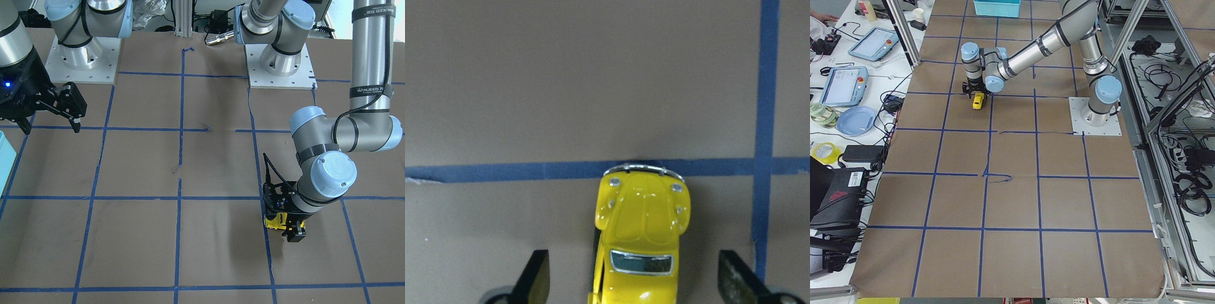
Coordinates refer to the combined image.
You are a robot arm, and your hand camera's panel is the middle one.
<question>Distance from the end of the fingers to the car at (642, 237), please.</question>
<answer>Around 35mm to the car at (642, 237).</answer>
